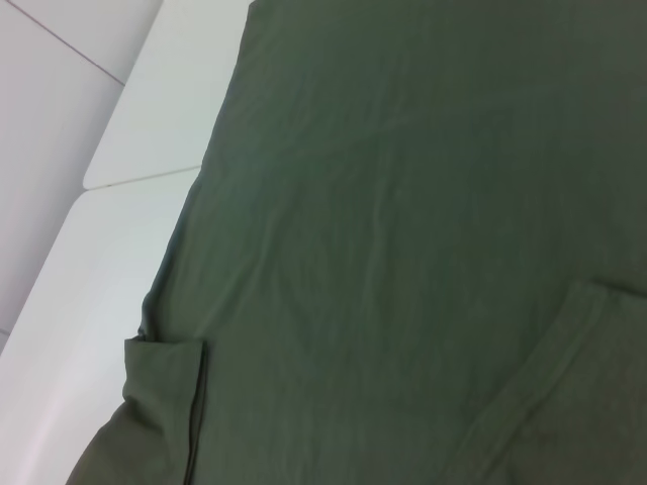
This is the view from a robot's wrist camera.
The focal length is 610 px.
- depth reading for the point at (174,205): 0.651 m
- 3D dist the point at (389,311) to the point at (333,194): 0.128 m
- distance camera to the point at (389,311): 0.394 m
